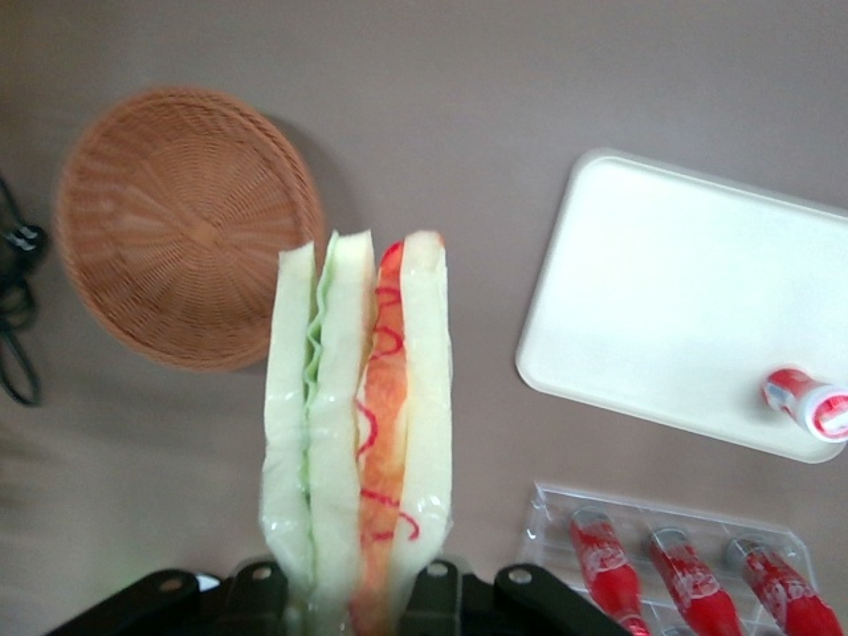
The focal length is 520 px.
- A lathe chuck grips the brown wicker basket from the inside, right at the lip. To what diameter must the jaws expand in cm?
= 26.8
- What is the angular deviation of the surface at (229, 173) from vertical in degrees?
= 89
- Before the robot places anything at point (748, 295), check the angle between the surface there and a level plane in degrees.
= 0
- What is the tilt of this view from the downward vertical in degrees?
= 12
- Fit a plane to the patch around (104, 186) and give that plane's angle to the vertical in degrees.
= 39
